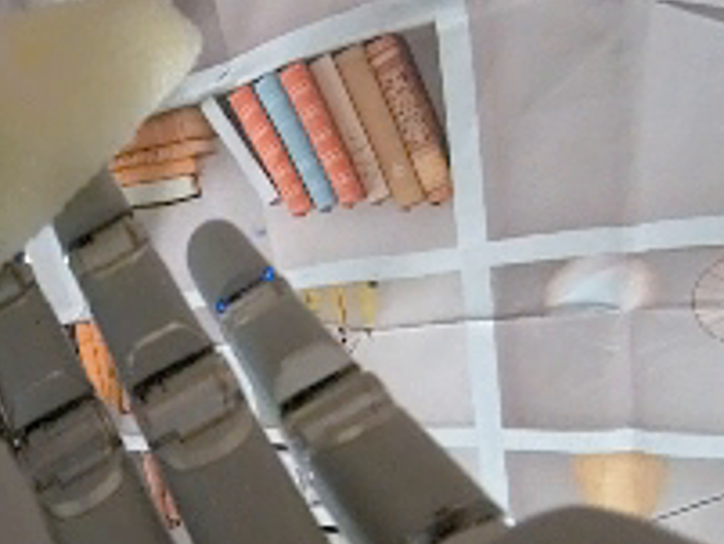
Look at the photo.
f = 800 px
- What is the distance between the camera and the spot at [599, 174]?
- 58.0 centimetres
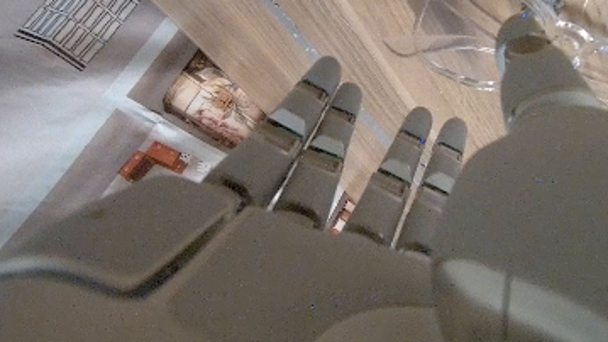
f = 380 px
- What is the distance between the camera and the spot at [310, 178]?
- 10.8 centimetres
